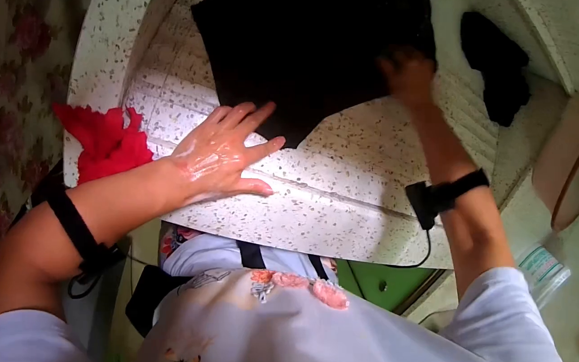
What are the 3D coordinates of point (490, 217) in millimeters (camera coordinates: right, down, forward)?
(229, 45, 255)

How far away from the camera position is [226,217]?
37.7cm

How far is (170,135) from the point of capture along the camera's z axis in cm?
32.7

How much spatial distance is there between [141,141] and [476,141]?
0.663 m

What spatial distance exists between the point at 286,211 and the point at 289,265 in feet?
0.350

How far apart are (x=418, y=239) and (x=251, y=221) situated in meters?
0.322

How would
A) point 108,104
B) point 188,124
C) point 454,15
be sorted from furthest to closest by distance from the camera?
point 454,15, point 188,124, point 108,104

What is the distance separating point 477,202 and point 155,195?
35.5 centimetres

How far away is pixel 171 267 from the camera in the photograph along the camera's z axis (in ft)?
1.286

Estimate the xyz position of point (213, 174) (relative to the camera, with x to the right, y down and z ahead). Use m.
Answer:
(-0.085, -0.006, 0.300)

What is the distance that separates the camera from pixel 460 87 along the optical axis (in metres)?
0.509

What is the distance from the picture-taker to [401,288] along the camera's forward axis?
806 millimetres

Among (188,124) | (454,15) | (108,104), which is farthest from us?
(454,15)

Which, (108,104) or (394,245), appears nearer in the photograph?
(108,104)

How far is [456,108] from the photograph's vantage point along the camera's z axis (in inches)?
19.83

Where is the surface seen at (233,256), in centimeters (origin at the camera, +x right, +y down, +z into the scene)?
(-8.9, 11.6, 41.5)

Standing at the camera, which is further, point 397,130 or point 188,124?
point 397,130

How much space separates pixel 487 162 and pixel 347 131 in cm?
42.9

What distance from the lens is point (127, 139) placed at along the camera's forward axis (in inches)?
10.63

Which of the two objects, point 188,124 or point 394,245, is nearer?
point 188,124

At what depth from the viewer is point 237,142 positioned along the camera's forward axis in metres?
0.319

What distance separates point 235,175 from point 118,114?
0.161 meters

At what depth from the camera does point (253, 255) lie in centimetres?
40.8
